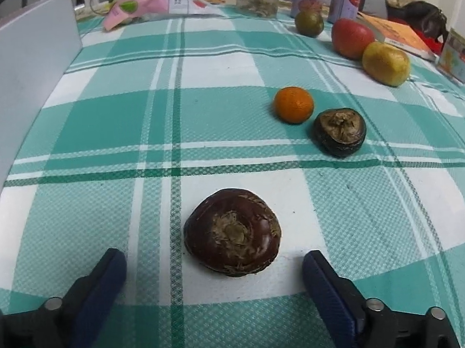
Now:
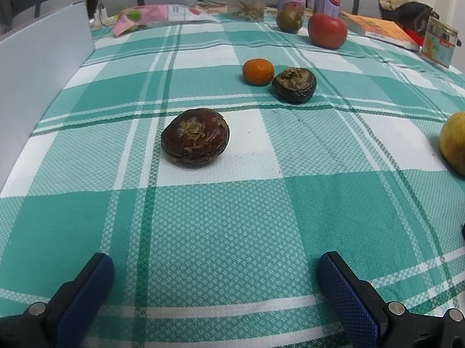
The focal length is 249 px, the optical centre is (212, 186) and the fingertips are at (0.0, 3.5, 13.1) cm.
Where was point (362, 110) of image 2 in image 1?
[406, 162]
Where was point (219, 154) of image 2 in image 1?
[266, 266]
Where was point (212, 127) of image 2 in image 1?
[263, 235]
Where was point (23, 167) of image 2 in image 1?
[0, 242]
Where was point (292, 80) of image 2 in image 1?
[343, 130]
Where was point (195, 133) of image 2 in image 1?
[239, 245]
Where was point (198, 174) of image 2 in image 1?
[237, 285]
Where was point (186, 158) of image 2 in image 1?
[224, 275]
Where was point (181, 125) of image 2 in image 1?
[214, 222]
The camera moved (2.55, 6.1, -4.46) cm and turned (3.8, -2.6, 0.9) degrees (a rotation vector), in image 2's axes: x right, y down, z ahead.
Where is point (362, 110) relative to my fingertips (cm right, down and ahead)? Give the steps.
Same point in image 1: (406, 162)
Lens distortion: too large to triangulate
Depth by eye ≈ 19.8 cm
Right of the camera ≈ 14.2 cm
Down from the camera ≈ -7.3 cm
Offset = (right, down, depth) - fingertips = (14.2, -7.3, 19.8) - (0.0, 3.5, 13.1) = (14.2, -10.8, 6.7) cm
If I closed now, would that point be between the fingertips? no
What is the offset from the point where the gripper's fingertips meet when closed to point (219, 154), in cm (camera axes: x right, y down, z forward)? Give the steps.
Same point in image 1: (266, 266)
Lens distortion: small
Without the rotation = (266, 266) rotated by (-3.8, 2.6, -0.9) degrees = (281, 285)
Parallax in y = 285 - 154 = 131 px
Pixels from centre = 285 - 186 = 99 px
Depth = (focal length · move down - pixels from centre · move ahead) / parallax = (249 · 6.1 - 99 · (-4.46)) / 131 = (1518.9 - (-441.54)) / 131 = 1960.44 / 131 = 15.0 cm
Right of the camera = (x - centre x) · depth / focal length = (219 - 212) · 15.0 / 249 = 0.4 cm
Down from the camera = (y - centre y) · depth / focal length = (154 - 186) · 15.0 / 249 = -1.9 cm
Offset = (right, down, depth) - fingertips = (0.4, -1.9, 15.0) - (0.0, 3.5, 13.1) = (0.4, -5.4, 1.9) cm
If I closed now, would that point be between the fingertips? no
